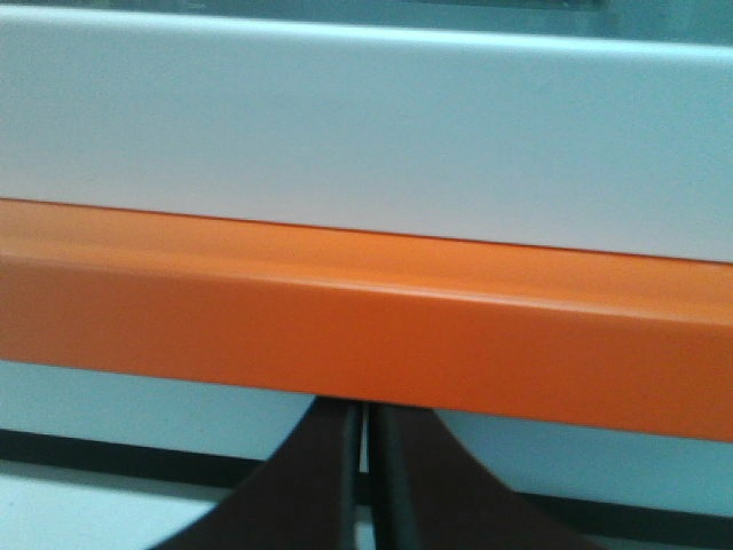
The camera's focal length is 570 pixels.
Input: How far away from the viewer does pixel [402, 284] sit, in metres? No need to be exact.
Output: Roughly 0.09 metres.
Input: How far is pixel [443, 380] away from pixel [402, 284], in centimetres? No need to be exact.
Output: Roughly 2 centimetres.
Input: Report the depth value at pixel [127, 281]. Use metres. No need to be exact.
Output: Roughly 0.09 metres.
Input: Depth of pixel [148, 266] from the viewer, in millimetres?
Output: Roughly 89 millimetres.
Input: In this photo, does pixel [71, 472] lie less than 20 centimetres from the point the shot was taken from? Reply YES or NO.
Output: YES.
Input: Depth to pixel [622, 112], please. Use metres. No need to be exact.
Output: Roughly 0.09 metres.
